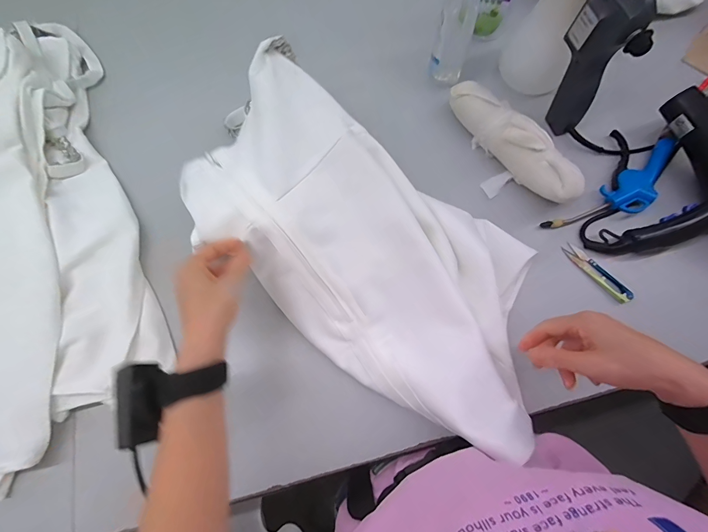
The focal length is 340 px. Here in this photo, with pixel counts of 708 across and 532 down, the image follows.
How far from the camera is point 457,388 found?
37.5cm

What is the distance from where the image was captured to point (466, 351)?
1.269 ft

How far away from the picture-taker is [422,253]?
422mm

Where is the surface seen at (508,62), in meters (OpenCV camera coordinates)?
(0.269, -0.354, 0.590)

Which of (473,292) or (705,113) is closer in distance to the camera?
(473,292)

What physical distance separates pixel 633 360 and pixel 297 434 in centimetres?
36.8

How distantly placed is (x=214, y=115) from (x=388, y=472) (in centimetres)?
64.6

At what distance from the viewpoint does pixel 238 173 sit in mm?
430

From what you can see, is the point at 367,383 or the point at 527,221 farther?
the point at 527,221

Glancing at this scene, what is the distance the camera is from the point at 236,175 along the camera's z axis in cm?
43.1

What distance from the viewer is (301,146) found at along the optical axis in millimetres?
430

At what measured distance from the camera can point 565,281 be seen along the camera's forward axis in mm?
487

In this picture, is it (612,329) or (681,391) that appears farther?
(612,329)

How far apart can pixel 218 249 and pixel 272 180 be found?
0.360ft

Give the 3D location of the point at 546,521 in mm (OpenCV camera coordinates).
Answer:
(119, 158, 209)

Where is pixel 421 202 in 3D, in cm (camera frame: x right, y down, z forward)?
(8.8, -8.4, 44.5)

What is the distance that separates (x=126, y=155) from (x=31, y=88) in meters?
0.143

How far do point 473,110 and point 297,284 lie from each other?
1.208ft

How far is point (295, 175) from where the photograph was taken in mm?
423

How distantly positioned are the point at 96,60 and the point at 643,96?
95.0 centimetres

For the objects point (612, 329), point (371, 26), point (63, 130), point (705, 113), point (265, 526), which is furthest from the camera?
point (371, 26)

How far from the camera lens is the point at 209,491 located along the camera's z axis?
0.903 ft

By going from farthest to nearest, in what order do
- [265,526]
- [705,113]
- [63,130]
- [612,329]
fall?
[265,526]
[63,130]
[705,113]
[612,329]
